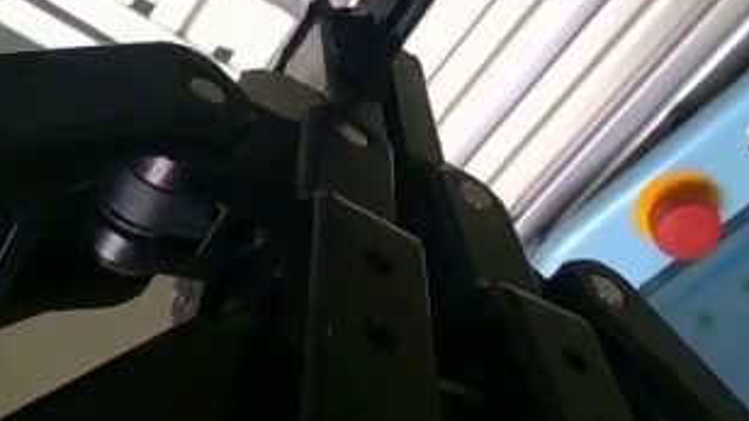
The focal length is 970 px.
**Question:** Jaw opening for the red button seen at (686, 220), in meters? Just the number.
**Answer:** 0.029

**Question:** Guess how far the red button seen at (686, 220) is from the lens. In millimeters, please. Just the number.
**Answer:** 400

